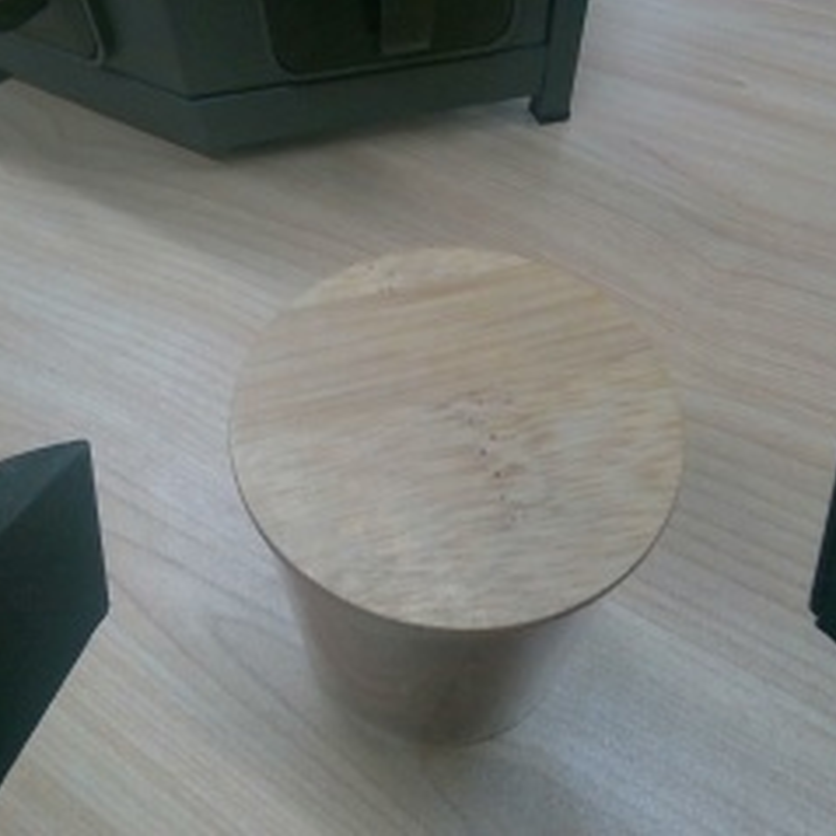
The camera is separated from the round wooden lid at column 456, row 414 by 11.0 centimeters.
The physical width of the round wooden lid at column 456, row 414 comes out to 6.3 centimeters.
